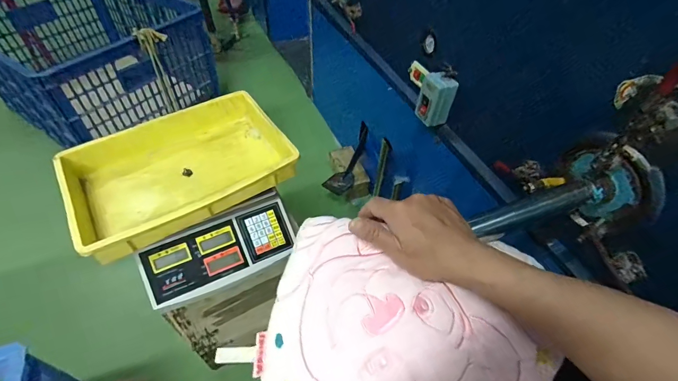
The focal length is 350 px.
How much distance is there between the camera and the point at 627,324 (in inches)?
11.11

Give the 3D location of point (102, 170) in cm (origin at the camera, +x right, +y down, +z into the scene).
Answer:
(-43.8, -3.7, 64.8)

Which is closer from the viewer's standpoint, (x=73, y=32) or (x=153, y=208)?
(x=153, y=208)

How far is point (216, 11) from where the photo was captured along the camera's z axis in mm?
2212

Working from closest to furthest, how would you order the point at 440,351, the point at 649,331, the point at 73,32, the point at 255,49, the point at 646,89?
1. the point at 649,331
2. the point at 440,351
3. the point at 646,89
4. the point at 73,32
5. the point at 255,49

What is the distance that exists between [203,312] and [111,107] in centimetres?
96.3

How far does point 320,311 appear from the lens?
0.34m

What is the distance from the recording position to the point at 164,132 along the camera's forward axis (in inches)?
27.77

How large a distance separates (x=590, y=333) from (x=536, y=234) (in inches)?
13.87

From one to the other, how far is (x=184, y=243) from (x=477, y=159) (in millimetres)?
586

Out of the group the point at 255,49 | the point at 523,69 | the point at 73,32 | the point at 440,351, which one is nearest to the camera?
the point at 440,351

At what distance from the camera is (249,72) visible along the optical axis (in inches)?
87.29

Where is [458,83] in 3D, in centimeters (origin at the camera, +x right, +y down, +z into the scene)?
(24.6, -22.0, 72.2)

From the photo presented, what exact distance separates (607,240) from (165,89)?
4.832 ft

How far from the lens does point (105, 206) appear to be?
0.61 m

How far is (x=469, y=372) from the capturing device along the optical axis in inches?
13.53

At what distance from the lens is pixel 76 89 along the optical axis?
1.15 m

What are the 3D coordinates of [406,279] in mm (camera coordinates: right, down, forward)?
(68, 90, 356)

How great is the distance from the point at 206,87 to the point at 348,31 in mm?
794

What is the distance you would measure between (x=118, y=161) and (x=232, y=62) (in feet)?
5.58

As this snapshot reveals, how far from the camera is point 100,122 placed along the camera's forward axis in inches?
49.09

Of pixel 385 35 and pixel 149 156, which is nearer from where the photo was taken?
pixel 149 156
